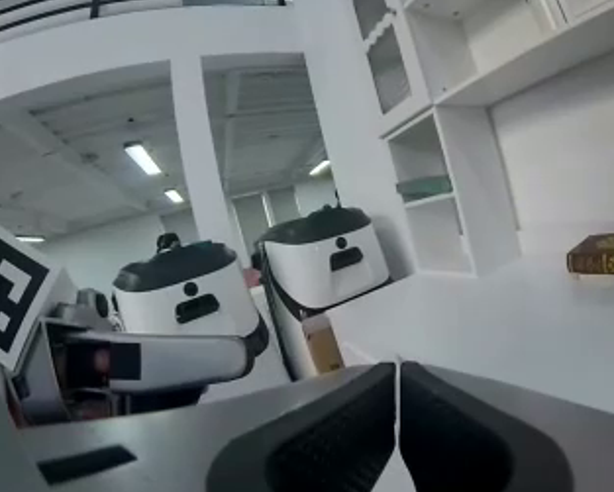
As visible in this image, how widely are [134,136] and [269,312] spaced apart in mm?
2920

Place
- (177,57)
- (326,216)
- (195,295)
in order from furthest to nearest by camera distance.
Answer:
(177,57)
(326,216)
(195,295)

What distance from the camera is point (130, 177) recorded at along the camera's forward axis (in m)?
4.198

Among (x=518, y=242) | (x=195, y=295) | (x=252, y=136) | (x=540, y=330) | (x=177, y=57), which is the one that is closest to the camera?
(x=540, y=330)

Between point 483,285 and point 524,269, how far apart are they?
13.2cm

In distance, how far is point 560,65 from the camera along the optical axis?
460 mm

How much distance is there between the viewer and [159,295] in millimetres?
1114

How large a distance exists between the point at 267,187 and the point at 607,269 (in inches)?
168.33

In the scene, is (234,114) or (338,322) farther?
(234,114)

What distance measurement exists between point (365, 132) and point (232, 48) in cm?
131.2

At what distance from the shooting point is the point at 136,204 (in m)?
4.743

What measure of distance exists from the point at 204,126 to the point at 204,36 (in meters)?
0.718

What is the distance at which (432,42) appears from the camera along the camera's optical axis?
2.298 feet

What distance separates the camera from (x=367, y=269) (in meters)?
1.382

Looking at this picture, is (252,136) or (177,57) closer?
(177,57)

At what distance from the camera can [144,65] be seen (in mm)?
1882

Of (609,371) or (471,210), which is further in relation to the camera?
(471,210)

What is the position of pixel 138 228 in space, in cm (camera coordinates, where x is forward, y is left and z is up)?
(511.2, 291.2, 26.8)

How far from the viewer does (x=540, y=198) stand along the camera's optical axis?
0.678 m

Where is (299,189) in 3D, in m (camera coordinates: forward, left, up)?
(4.489, 0.134, 0.847)

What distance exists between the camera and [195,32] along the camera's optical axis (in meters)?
1.928

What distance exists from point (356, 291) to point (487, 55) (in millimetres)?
1083

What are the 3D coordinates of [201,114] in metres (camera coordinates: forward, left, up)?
(1.959, 0.750, 0.863)
